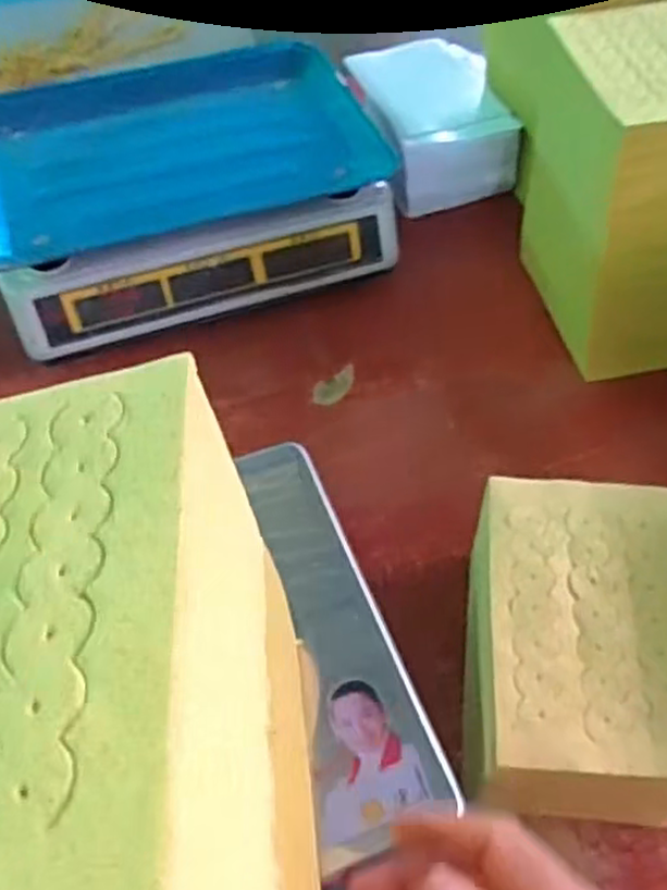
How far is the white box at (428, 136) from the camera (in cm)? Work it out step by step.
Edge pixels: (410, 41), (474, 202)
True size ≈ 17.2 cm
Apparent size = √((474 - 410)² + (202 - 41)²) = 173 px
Focal length ≈ 790 px
Depth = focal length · true size / apparent size = 790 · 17.2 / 173 = 78.5 cm
